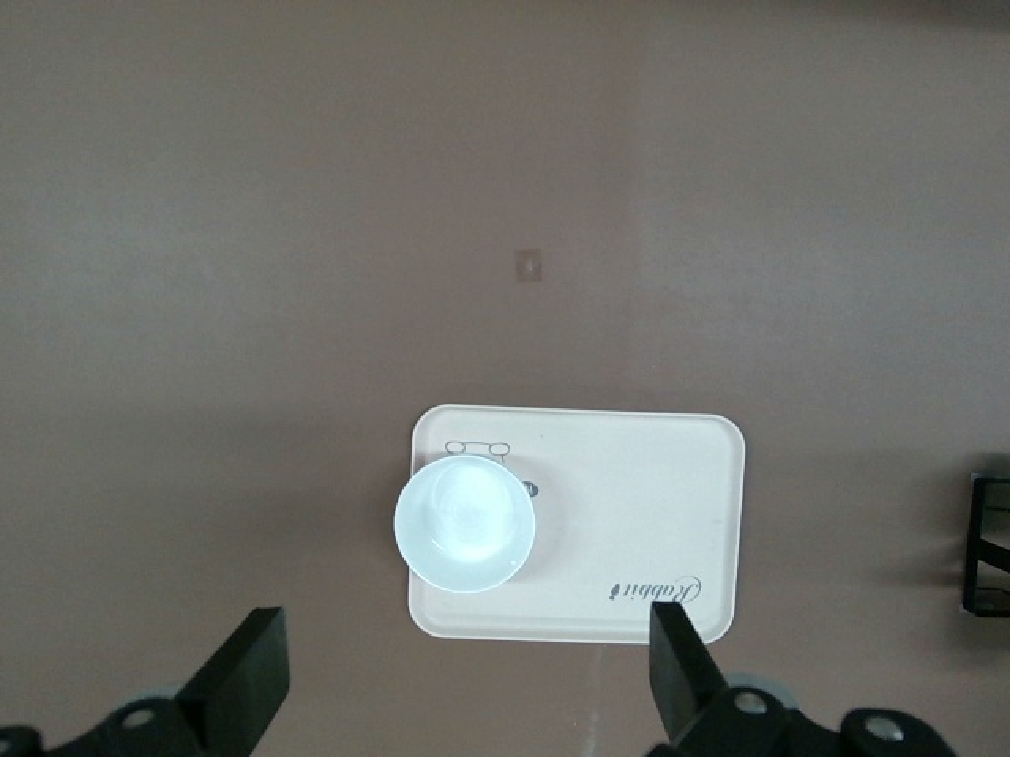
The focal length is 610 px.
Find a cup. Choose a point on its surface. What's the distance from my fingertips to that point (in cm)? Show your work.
Where the fingertips would meet: pixel (471, 616), depth ≈ 16.4 cm
Cup: pixel (464, 521), depth ≈ 55.5 cm
Ahead = object depth − fingertip depth = 55.5 − 16.4 = 39.1 cm
Right of the fingertips ≈ -3.1 cm
Down from the fingertips ≈ 6.1 cm
Straight-line distance = √(ahead² + right² + down²) = √(39.1² + (-3.1)² + 6.1²) = 39.7 cm
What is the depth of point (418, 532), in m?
0.54
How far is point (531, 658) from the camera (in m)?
0.58
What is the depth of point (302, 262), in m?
0.56
